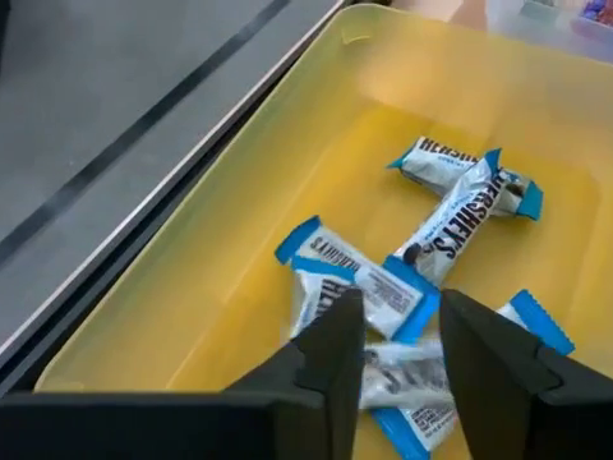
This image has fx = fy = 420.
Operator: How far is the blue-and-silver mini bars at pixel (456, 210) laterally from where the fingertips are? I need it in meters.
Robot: 0.037 to the right
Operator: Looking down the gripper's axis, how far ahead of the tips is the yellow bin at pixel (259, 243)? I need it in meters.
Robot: 0.128
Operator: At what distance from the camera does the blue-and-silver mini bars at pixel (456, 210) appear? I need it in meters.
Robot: 0.215
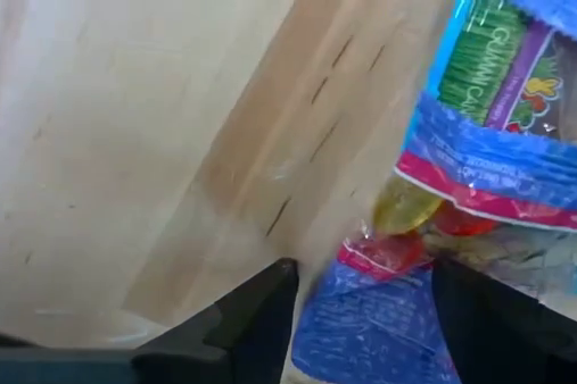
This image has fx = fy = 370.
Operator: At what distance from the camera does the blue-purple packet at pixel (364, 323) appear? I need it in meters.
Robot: 0.115
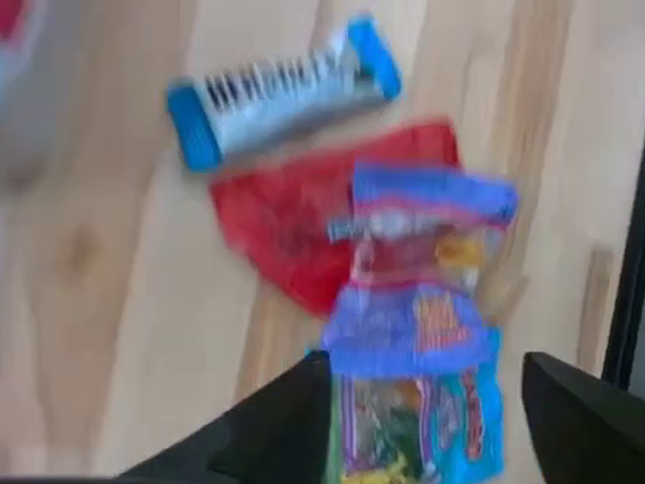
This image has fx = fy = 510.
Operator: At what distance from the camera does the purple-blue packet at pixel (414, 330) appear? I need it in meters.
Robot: 0.214
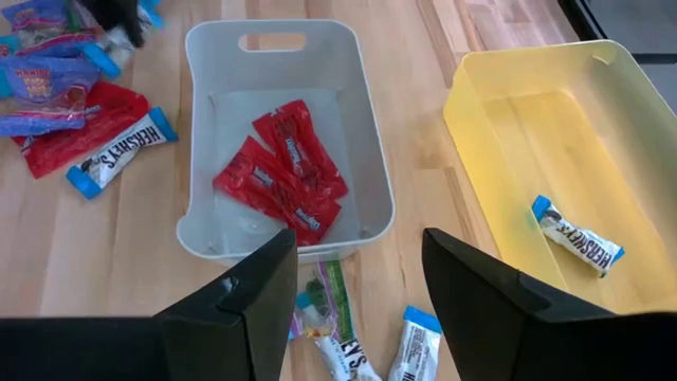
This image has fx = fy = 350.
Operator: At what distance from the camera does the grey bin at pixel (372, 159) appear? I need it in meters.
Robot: 0.262
